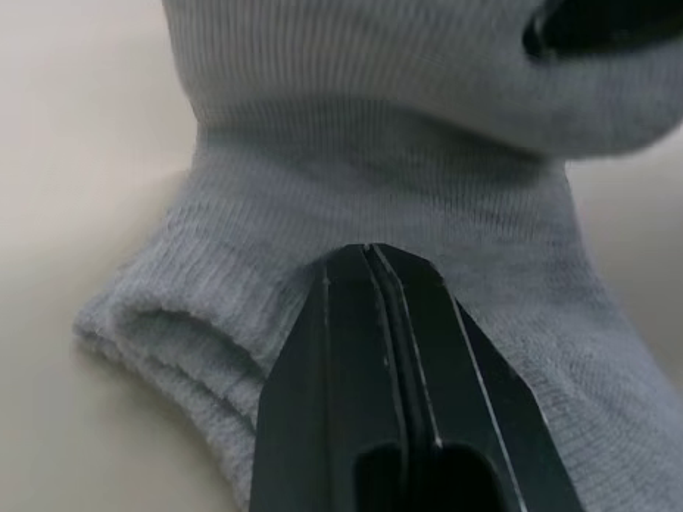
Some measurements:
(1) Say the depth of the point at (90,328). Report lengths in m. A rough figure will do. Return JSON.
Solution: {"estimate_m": 0.10}
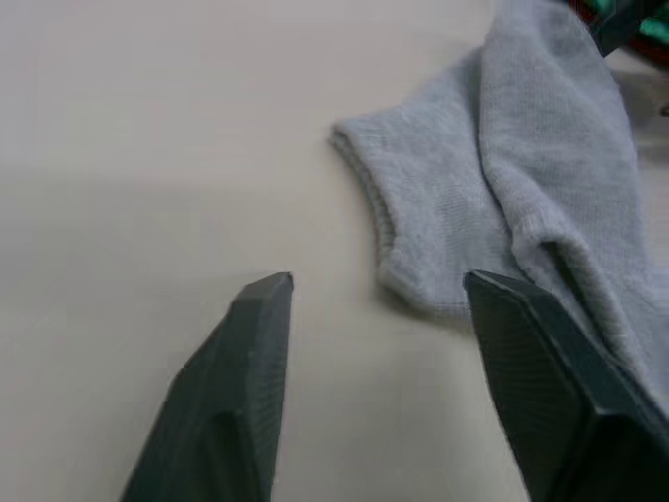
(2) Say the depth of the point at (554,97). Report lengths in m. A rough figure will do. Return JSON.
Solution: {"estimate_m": 0.16}
